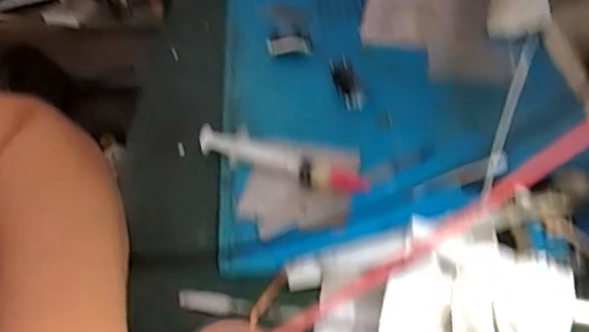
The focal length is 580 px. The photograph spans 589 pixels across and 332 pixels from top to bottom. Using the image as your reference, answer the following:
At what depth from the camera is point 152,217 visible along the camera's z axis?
35.7 cm

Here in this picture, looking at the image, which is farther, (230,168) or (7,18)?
(7,18)

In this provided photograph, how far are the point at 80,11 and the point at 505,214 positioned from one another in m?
0.869

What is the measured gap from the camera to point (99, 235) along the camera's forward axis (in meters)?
0.305

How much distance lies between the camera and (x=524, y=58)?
0.453 meters

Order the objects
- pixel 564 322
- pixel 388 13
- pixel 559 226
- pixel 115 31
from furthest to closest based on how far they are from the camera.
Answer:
pixel 115 31
pixel 388 13
pixel 559 226
pixel 564 322

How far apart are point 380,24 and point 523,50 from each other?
11.5cm

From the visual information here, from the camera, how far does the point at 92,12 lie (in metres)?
0.985

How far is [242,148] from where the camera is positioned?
0.381 m

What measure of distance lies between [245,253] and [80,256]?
0.087 metres

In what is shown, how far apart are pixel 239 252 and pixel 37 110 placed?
0.152 m

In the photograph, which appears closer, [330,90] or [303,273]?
[303,273]

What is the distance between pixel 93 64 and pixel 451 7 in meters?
0.736

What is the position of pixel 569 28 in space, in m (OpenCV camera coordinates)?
(0.206, -0.103, 0.439)

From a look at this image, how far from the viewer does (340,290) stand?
1.002 feet

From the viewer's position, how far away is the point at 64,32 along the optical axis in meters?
0.987

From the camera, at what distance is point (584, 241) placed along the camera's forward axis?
12.78 inches

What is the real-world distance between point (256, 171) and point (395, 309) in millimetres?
129

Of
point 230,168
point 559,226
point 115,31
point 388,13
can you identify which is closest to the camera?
point 559,226

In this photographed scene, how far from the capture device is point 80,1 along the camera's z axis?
1.007 meters

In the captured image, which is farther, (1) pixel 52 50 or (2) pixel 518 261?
(1) pixel 52 50

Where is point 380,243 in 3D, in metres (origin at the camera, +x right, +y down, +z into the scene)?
(0.047, 0.043, 0.320)

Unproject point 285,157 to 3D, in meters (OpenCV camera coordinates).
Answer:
(-0.006, -0.005, 0.374)
